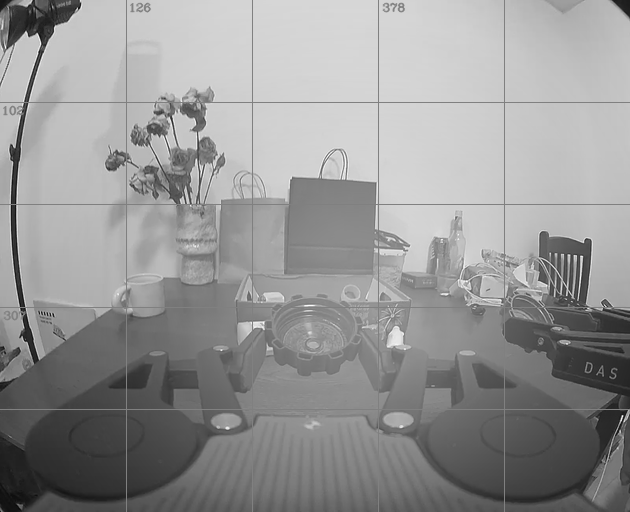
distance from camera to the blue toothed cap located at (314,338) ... 15.0 centimetres
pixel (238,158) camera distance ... 88.9 centimetres
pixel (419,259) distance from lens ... 100.0 centimetres
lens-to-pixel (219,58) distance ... 81.2 centimetres
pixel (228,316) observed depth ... 61.0 centimetres
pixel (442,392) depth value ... 34.6 centimetres
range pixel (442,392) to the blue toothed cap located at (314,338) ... 29.8 centimetres
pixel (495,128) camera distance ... 93.1 centimetres
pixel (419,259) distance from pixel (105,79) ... 142.1 centimetres
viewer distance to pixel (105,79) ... 76.8 centimetres
